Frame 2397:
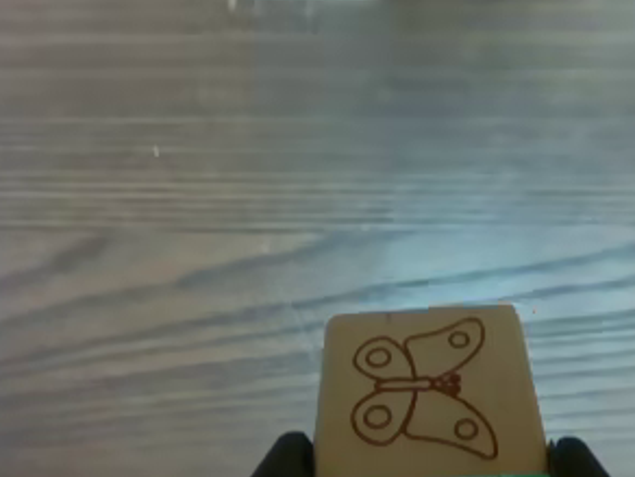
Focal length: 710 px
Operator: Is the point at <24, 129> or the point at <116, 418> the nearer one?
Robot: The closer one is the point at <24, 129>.
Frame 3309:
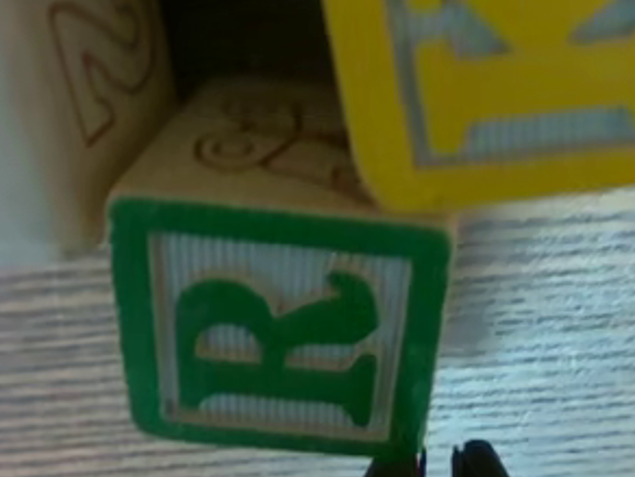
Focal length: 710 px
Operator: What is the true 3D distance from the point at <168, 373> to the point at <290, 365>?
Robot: Roughly 1.2 centimetres.
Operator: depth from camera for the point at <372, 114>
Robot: Maybe 5.4 centimetres.
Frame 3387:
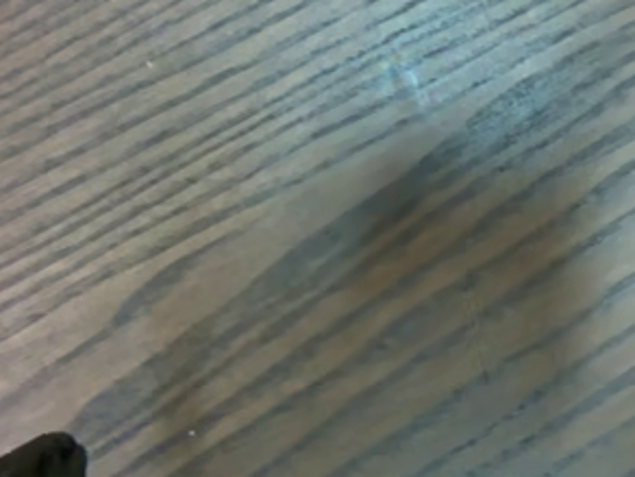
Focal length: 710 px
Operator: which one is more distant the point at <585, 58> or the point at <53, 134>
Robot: The point at <53, 134> is further.
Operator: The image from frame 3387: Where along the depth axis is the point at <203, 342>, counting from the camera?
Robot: The depth is 16.2 centimetres.
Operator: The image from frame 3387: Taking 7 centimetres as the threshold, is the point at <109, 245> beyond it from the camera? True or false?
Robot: True.
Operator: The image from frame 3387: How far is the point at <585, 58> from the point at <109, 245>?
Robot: Somewhere around 11.0 centimetres.
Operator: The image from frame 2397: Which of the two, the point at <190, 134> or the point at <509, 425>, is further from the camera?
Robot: The point at <190, 134> is farther.
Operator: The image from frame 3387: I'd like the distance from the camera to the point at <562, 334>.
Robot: I'd estimate 14.7 centimetres.
